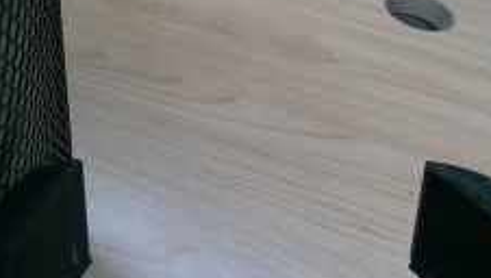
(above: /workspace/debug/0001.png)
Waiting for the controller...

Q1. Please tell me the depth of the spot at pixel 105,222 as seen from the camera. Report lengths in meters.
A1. 0.198 m

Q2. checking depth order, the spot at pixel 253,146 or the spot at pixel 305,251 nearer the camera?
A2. The spot at pixel 305,251

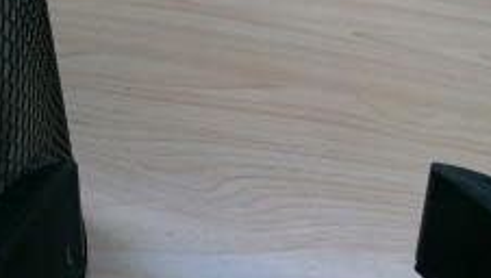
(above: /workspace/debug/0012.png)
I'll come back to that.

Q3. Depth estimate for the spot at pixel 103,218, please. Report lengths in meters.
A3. 0.197 m

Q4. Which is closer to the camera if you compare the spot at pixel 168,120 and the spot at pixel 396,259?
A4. The spot at pixel 396,259

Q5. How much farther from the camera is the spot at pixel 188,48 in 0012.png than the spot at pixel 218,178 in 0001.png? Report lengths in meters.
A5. 0.057 m

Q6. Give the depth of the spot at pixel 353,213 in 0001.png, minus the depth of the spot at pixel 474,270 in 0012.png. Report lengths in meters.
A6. 0.137 m

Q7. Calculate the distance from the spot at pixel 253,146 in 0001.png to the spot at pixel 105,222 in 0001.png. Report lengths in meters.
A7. 0.083 m

